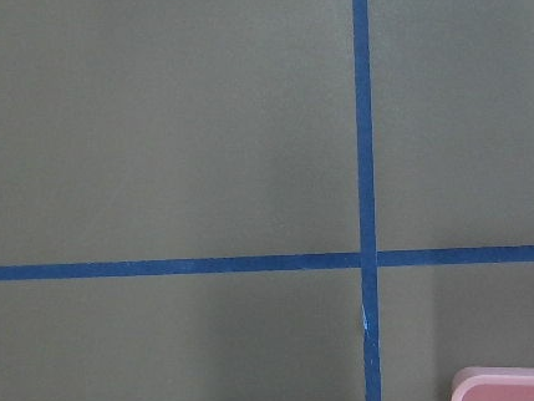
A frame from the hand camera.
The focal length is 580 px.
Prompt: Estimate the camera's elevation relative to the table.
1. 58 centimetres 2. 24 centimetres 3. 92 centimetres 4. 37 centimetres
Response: 4. 37 centimetres

